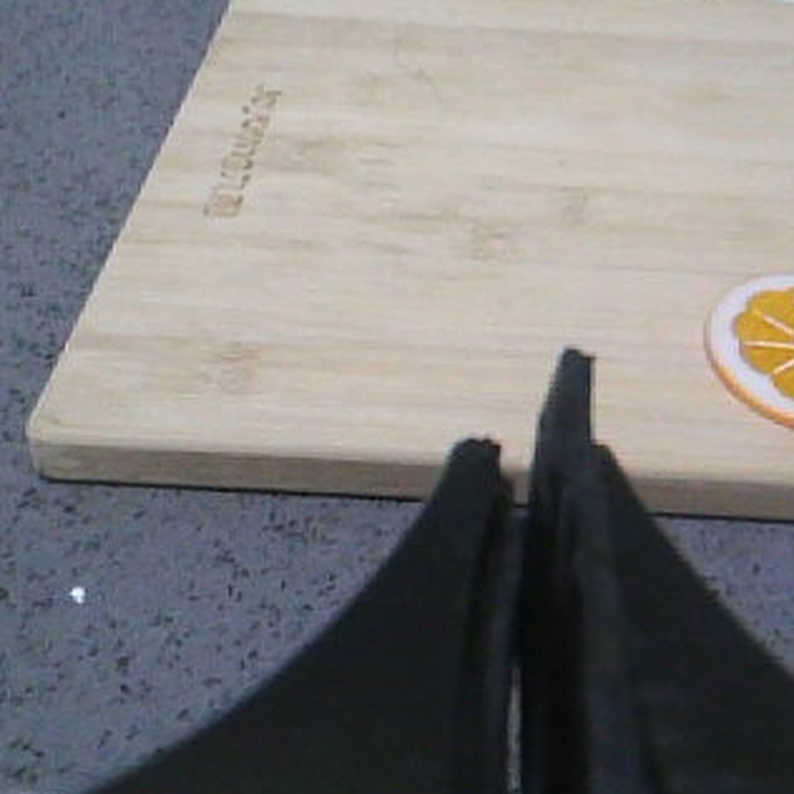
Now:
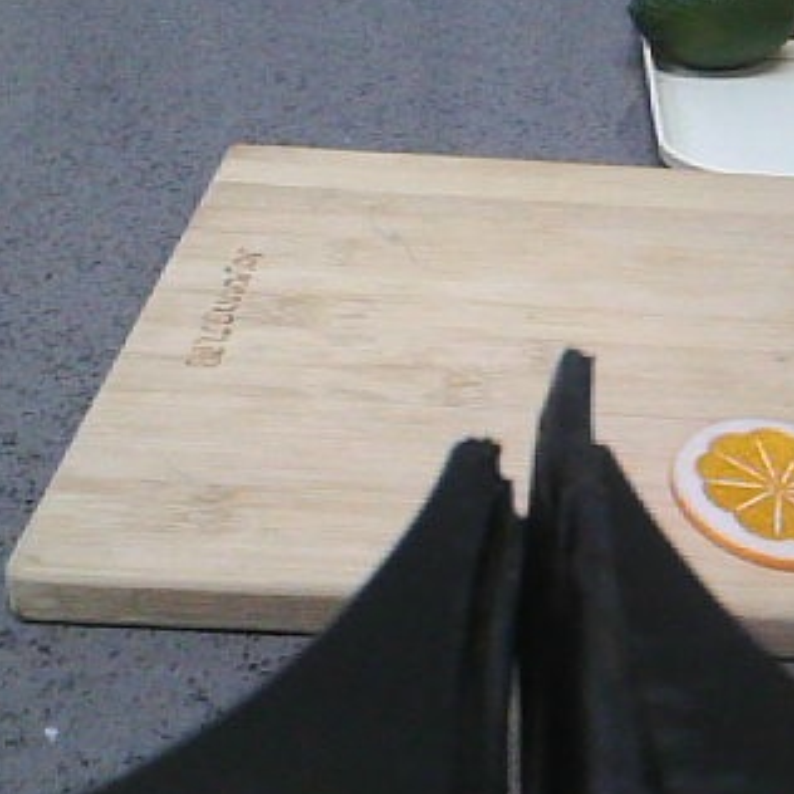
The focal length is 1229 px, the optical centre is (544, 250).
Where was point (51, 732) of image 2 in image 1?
[78, 593]
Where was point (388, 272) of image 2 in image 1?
[412, 112]
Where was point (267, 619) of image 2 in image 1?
[293, 480]
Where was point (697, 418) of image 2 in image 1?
[735, 273]
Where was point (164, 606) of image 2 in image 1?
[188, 468]
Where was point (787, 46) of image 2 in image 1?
out of view
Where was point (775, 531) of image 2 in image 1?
out of view
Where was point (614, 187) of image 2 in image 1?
[651, 15]
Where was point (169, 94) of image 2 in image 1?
out of view
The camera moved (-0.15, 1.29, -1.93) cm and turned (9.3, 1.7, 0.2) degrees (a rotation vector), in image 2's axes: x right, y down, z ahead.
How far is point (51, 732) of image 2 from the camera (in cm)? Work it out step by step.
In image 1: (78, 593)
Lens distortion: small
Corrected for the turn = (78, 593) rotated by (-9.3, -1.7, -0.2) degrees = (7, 828)
Shift in y = 828 − 732 = 96 px
Pixels from centre = 828 − 250 = 578 px
Depth = (focal length × move down − pixels from centre × move ahead) ÷ shift = (1229 × 1.29 − 578 × (-1.93)) ÷ 96 = (1585.41 − (-1115.54)) ÷ 96 = 2700.95 ÷ 96 = 28.1 cm
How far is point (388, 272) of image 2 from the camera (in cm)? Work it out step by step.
In image 1: (412, 112)
Lens distortion: small
Corrected for the turn = (412, 112) rotated by (-9.3, -1.7, -0.2) degrees = (376, 313)
Shift in y = 313 − 272 = 41 px
Pixels from centre = 313 − 250 = 63 px
Depth = (focal length × move down − pixels from centre × move ahead) ÷ shift = (1229 × 1.29 − 63 × (-1.93)) ÷ 41 = (1585.41 − (-121.59)) ÷ 41 = 1707 ÷ 41 = 41.6 cm
